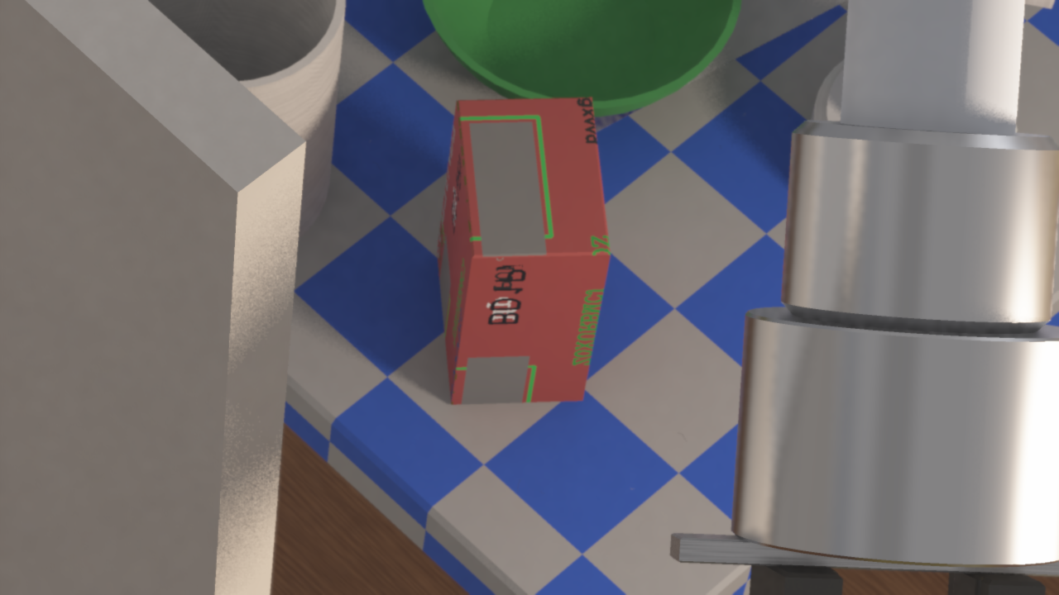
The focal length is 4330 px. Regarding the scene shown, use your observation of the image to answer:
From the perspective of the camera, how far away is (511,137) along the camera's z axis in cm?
142.9

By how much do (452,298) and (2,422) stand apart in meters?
0.376

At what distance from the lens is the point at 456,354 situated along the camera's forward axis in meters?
1.458

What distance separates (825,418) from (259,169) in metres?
0.161

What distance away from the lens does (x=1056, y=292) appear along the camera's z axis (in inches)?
60.15

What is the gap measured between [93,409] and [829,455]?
0.601 feet

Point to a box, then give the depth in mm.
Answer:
(522, 249), 1405 mm

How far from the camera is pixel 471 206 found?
1413 mm

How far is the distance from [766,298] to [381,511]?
15.5 cm

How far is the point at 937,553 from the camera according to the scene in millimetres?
1002

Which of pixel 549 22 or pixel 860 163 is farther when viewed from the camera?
pixel 549 22

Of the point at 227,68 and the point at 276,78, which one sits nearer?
the point at 276,78

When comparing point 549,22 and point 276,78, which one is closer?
point 276,78

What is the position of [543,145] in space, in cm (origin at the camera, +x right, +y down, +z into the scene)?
(0.5, -5.0, 142.8)

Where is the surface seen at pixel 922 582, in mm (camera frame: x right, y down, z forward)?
(209, 151, 2294)

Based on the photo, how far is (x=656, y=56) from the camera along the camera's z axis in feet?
5.121

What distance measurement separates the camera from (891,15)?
3.336 feet

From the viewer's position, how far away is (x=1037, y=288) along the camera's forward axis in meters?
1.020
